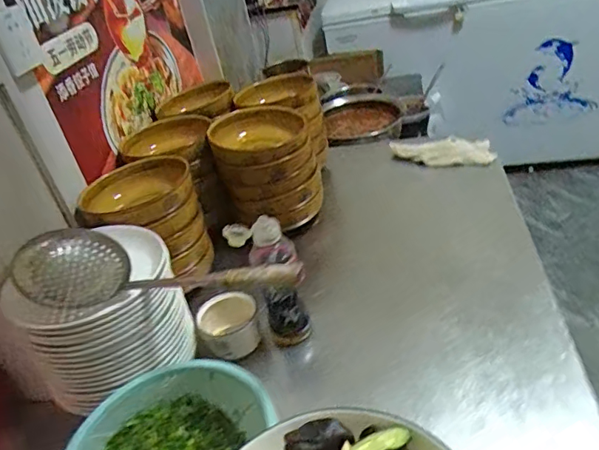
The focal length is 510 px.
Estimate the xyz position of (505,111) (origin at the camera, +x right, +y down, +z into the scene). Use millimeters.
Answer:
(928, -511, 2298)

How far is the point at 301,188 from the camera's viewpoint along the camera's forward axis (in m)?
1.017

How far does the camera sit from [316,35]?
8.451 feet

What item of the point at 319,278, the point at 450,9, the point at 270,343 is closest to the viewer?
the point at 270,343

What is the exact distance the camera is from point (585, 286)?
1.825 m

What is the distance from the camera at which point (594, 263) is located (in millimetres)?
1909

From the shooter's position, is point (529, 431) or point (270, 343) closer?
point (529, 431)

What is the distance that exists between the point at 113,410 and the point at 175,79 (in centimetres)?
88.8

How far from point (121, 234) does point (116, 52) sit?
46.0 centimetres

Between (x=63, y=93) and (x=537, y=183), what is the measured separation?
2042 mm

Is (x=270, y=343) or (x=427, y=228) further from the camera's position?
(x=427, y=228)

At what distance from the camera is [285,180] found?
1.001m

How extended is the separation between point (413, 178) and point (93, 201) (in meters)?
0.740

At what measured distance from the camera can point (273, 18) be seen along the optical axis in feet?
7.321

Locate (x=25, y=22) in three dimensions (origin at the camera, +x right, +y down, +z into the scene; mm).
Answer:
(-442, -326, 822)

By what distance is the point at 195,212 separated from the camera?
91.8 centimetres

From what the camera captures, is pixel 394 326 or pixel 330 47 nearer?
pixel 394 326

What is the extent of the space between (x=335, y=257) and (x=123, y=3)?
0.824 meters

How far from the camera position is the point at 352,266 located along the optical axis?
1158 millimetres

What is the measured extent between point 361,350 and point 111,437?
387 millimetres

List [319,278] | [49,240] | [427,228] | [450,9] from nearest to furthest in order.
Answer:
1. [49,240]
2. [319,278]
3. [427,228]
4. [450,9]

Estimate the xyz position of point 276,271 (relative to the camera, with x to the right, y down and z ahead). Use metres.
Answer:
(-0.027, 0.053, 0.583)

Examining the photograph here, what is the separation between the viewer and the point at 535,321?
2.514 feet
